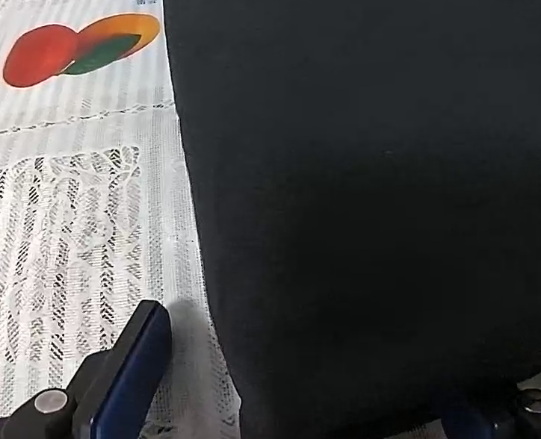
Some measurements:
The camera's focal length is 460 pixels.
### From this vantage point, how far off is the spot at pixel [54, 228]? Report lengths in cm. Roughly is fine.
14 cm

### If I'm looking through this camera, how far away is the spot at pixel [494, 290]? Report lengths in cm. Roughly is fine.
8 cm

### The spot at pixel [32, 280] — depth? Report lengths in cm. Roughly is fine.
12 cm

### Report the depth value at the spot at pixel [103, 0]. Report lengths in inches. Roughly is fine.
8 in

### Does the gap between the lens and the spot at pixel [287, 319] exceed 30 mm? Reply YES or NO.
YES

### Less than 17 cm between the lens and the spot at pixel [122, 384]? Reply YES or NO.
YES

